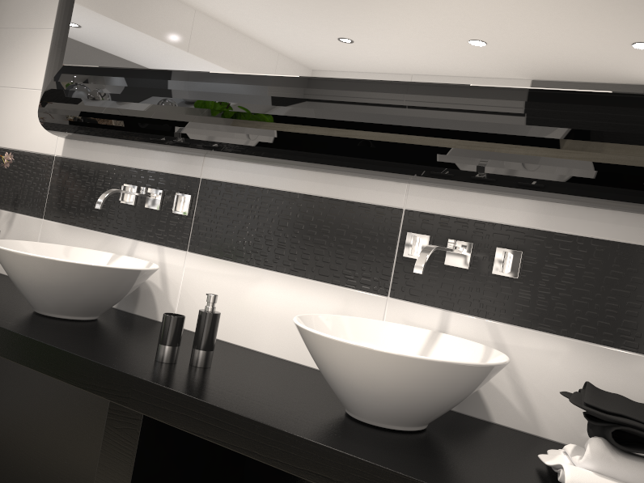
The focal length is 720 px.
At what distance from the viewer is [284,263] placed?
2.45 meters

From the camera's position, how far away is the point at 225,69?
232 cm

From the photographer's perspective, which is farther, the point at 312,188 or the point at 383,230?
the point at 312,188

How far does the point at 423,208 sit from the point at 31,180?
6.26ft

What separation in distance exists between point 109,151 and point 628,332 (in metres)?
2.10

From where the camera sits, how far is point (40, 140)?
10.6 ft

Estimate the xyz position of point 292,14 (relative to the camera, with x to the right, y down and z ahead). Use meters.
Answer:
(-0.09, -0.70, 2.19)

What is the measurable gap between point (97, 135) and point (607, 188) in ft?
6.39

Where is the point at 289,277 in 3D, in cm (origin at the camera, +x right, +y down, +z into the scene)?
(-11, 12, 243)

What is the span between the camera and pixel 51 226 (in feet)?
10.2

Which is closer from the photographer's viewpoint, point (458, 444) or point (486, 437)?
point (458, 444)

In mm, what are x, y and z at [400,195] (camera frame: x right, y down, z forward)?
(244, -144, 2230)

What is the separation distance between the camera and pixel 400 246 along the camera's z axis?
2.21m

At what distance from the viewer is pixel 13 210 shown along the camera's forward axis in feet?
10.7

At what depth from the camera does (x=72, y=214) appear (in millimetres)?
3057

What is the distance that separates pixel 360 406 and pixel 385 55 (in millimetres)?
961

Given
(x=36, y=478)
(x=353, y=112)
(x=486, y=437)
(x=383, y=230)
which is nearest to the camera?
(x=486, y=437)

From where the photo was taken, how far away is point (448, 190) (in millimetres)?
2143

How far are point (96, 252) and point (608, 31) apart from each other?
200 cm

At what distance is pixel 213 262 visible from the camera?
262 centimetres

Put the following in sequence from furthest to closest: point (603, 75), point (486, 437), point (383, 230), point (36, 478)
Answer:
point (36, 478), point (383, 230), point (486, 437), point (603, 75)

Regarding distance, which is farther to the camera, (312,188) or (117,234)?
(117,234)

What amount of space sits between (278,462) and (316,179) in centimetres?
107
